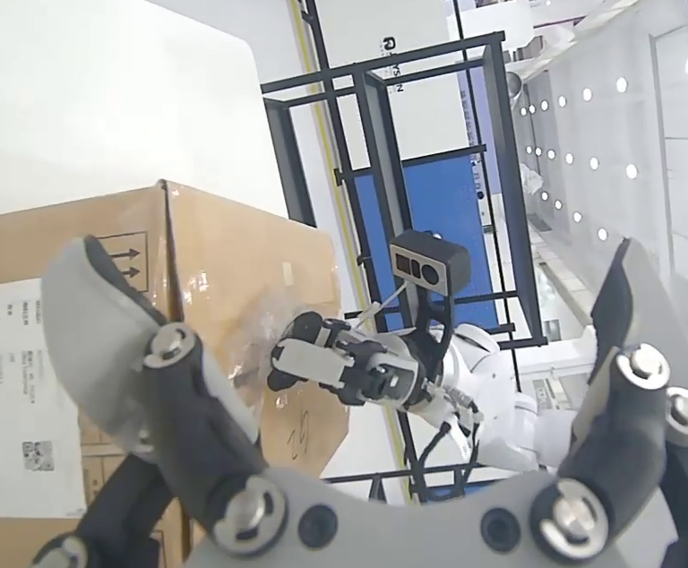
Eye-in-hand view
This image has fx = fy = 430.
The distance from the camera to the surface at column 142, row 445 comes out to 8.8cm.
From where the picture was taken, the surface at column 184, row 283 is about 24.6cm away.
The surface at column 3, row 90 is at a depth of 32.3cm.
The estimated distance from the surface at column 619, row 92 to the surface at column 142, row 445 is 657.4cm.
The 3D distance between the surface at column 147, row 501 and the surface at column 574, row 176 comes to 719.6cm.
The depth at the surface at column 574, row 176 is 608.6cm.
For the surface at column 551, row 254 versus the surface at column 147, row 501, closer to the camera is the surface at column 147, row 501.
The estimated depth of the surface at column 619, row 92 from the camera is 491.9cm.
